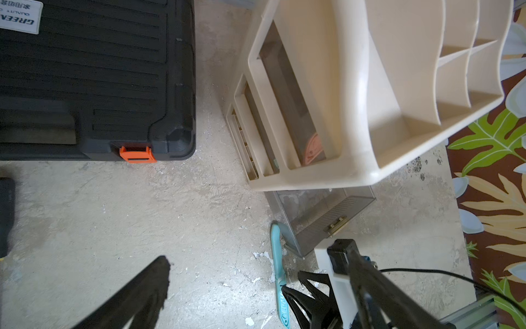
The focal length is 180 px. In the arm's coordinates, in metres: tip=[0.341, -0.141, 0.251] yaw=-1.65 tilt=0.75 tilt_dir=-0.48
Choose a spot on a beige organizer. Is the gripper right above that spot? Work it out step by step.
Beige organizer: pixel (362, 79)
Where the gripper would land: (214, 222)
Error right in the picture ~ 0.045 m
Error up in the picture ~ 0.090 m
Picture right, in the arm's axes = (cos(yaw), sin(yaw)) = (cos(-1.65), sin(-1.65)) = (-0.079, -0.997)
Picture up, in the arm's axes = (-sin(yaw), cos(yaw)) = (0.997, -0.079)
Move = error right * picture right + error up * picture up = 0.045 * (-0.079, -0.997) + 0.090 * (0.997, -0.079) = (0.086, -0.052) m
Goal = tip + move = (0.341, -0.141) + (0.086, -0.052) = (0.427, -0.193) m
Distance to move = sqrt(0.086**2 + (-0.052)**2) = 0.100 m
Lined up (within 0.02 m)? 0.100 >= 0.02, so no
